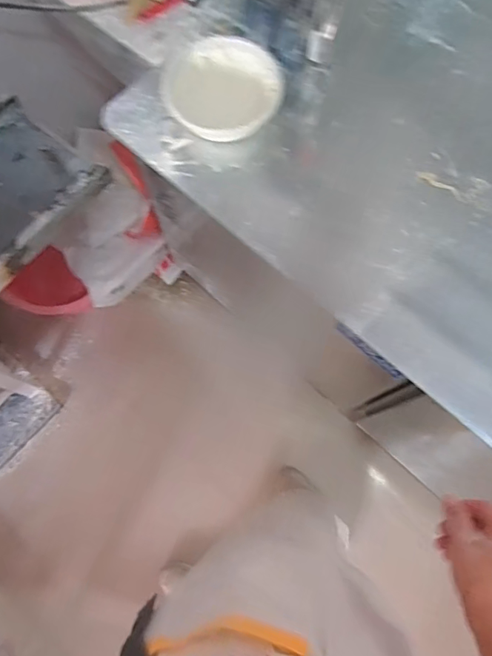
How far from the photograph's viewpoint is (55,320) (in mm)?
1576

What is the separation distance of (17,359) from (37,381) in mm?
105

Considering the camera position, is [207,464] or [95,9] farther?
[207,464]

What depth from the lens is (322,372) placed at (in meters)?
1.520

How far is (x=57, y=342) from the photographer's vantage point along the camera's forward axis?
1575 millimetres

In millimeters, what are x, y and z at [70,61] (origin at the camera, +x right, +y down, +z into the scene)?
(-483, -733, 1276)

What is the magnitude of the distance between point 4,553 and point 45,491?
209 millimetres

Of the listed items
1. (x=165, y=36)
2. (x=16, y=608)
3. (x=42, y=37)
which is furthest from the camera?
(x=16, y=608)

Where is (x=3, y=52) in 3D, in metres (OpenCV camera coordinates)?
(-0.585, -0.665, 1.120)

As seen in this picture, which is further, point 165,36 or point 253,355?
point 253,355

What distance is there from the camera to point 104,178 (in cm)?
110.8

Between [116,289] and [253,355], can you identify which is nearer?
[116,289]

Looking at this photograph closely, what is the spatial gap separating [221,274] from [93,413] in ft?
2.101

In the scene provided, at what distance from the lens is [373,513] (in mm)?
1450

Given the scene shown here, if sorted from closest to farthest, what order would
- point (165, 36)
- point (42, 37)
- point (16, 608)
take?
point (165, 36) < point (42, 37) < point (16, 608)

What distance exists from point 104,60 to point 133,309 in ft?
2.528

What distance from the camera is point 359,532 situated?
4.788ft

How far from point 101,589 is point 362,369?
108.3cm

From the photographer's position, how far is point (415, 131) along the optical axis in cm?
84.1

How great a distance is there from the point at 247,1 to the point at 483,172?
0.566m

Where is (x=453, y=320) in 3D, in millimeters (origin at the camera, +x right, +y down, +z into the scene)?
(332, -11, 744)

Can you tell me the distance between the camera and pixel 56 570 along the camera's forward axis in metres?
1.465

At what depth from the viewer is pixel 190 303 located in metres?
1.625
